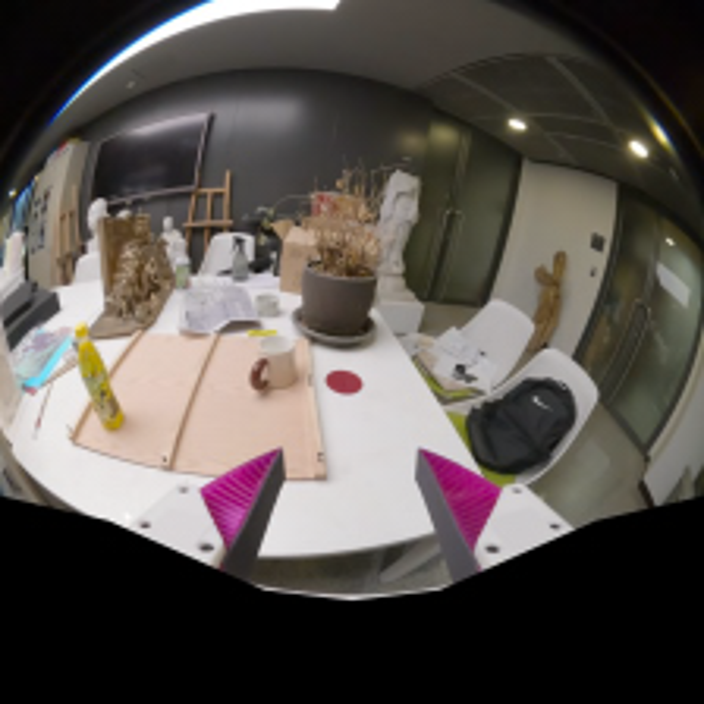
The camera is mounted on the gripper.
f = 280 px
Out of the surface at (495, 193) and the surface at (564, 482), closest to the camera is the surface at (564, 482).
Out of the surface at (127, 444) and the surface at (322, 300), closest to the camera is the surface at (127, 444).
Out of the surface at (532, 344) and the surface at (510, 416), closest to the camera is the surface at (510, 416).
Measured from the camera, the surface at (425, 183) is 9.1 feet away.
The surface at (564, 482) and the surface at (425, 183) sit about 11.1 feet from each other.
